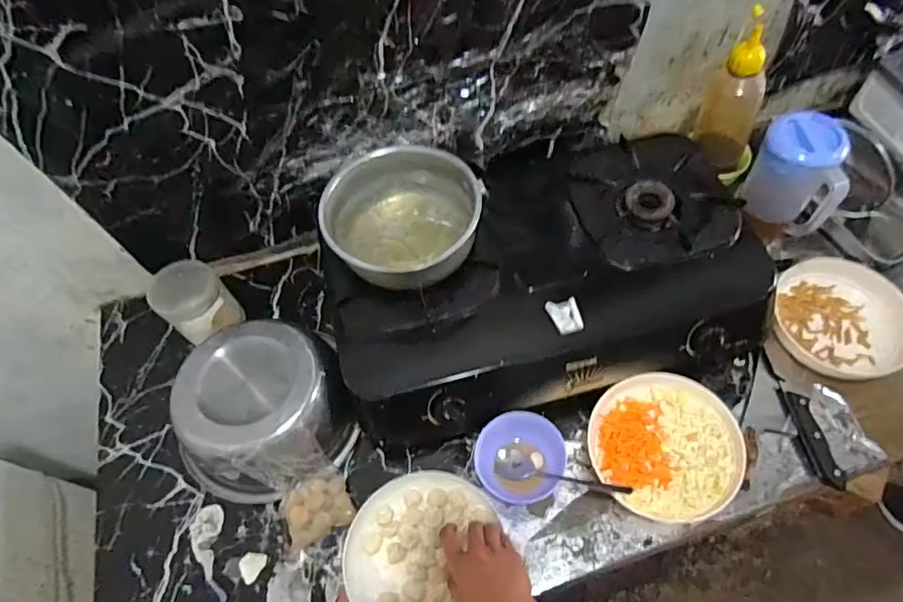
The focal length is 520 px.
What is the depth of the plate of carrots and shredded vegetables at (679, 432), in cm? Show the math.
Opposite edges: (588, 450), (747, 451)
True size ≈ 20.4 cm
Size in the image = √((747 - 588)² + (451 - 450)²) = 159 px
Depth = focal length · true size / size in the image = 520 · 20.4 / 159 = 66.7 cm
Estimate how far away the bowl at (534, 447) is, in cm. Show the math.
Opposite edges: (520, 411), (520, 507)
True size ≈ 12.4 cm
Size in the image = 507 - 411 = 96 px
Depth = focal length · true size / size in the image = 520 · 12.4 / 96 = 67.2 cm
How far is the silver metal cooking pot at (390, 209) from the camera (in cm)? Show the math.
Opposite edges: (317, 215), (481, 215)
True size ≈ 20.8 cm
Size in the image = 481 - 317 = 164 px
Depth = focal length · true size / size in the image = 520 · 20.8 / 164 = 66.0 cm
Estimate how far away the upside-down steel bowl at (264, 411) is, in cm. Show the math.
Opposite edges: (169, 411), (354, 413)
True size ≈ 24.1 cm
Size in the image = √((354 - 169)² + (413 - 411)²) = 185 px
Depth = focal length · true size / size in the image = 520 · 24.1 / 185 = 67.7 cm
